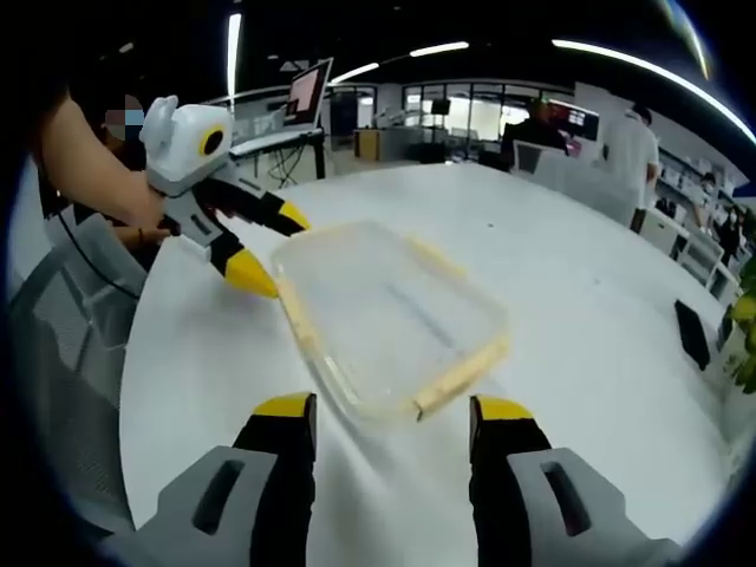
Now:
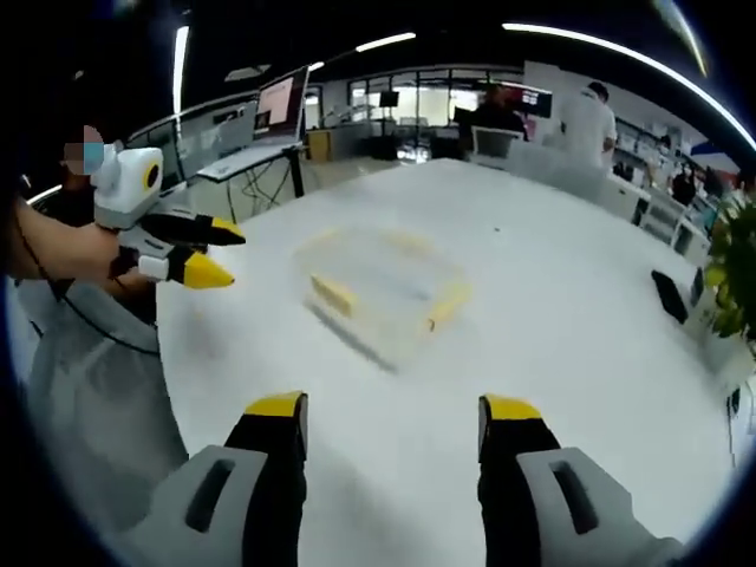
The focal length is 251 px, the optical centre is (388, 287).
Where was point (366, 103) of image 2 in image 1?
[419, 109]
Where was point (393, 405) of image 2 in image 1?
[274, 362]
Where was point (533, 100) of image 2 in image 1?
[579, 121]
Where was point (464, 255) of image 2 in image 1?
[436, 242]
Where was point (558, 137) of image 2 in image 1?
[601, 161]
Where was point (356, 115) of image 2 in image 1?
[408, 119]
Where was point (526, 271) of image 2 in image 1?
[504, 266]
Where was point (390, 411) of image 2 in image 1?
[268, 367]
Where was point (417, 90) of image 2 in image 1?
[470, 102]
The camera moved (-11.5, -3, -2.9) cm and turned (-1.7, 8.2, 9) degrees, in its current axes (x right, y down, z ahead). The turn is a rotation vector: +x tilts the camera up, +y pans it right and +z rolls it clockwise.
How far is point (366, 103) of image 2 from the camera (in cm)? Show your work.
Same point in image 1: (419, 109)
Lens distortion: too large to triangulate
Estimated depth ≈ 468.6 cm
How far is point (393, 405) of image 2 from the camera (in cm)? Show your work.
Same point in image 1: (274, 362)
Lens distortion: too large to triangulate
Estimated depth ≈ 20.4 cm
